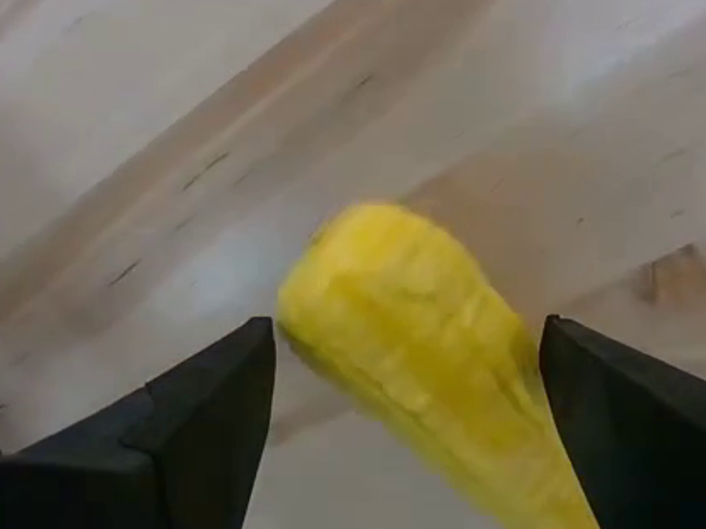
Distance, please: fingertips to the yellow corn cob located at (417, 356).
Around 12 millimeters, I'd say.
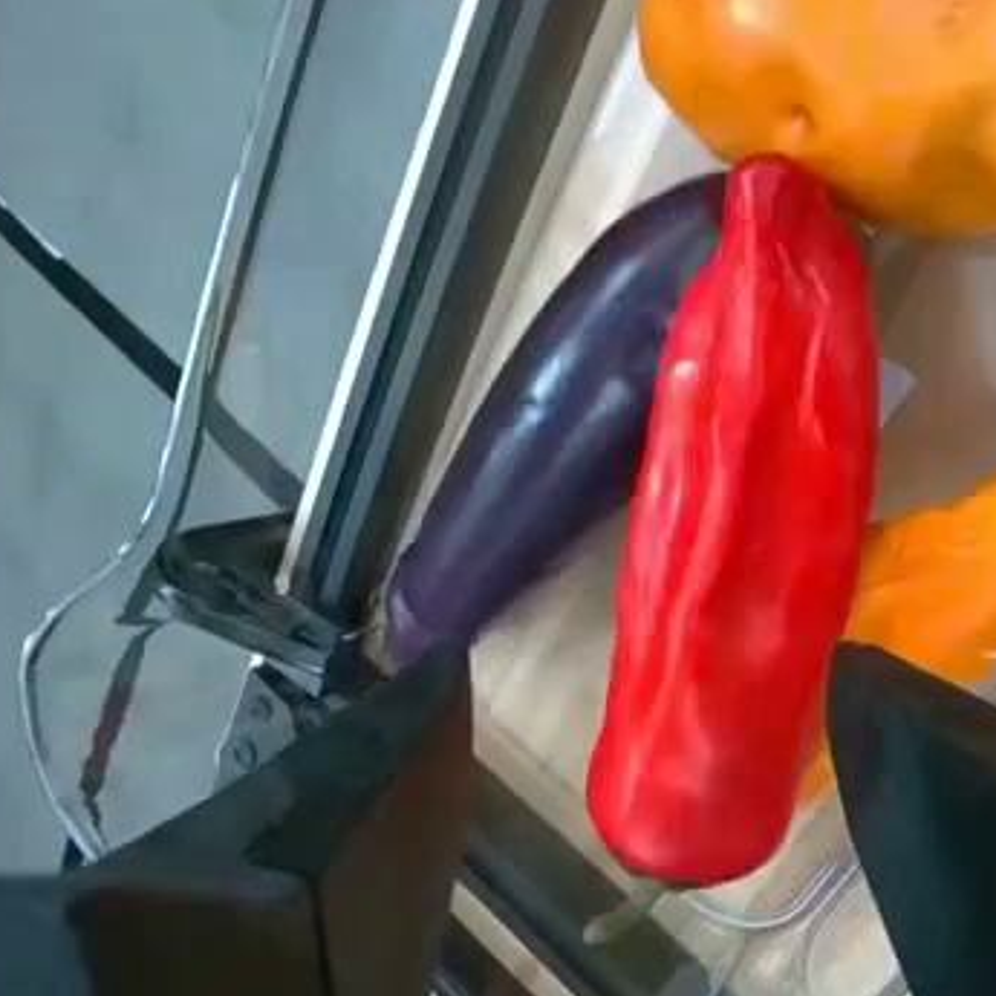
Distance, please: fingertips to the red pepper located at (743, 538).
Around 47 millimeters, I'd say.
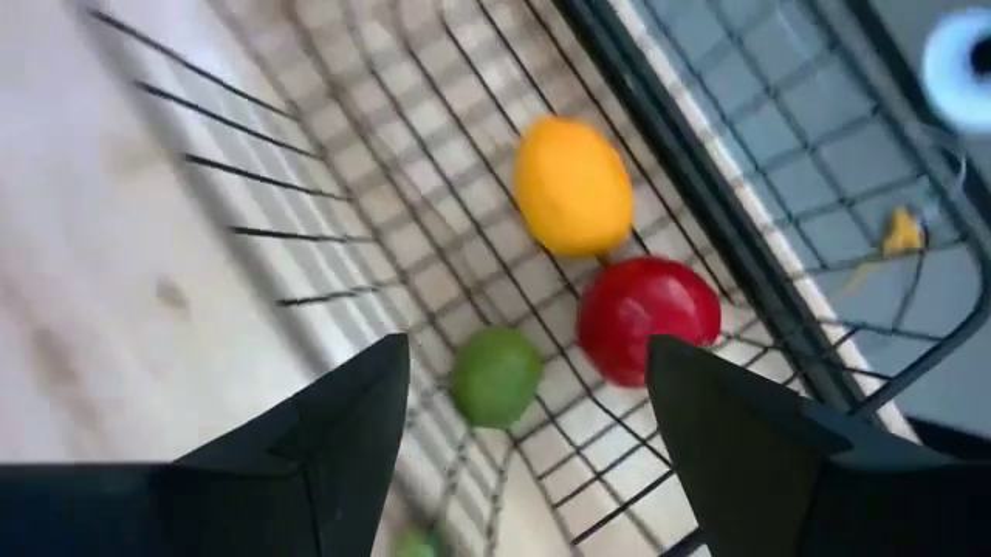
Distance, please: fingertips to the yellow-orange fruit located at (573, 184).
Around 148 millimeters, I'd say.
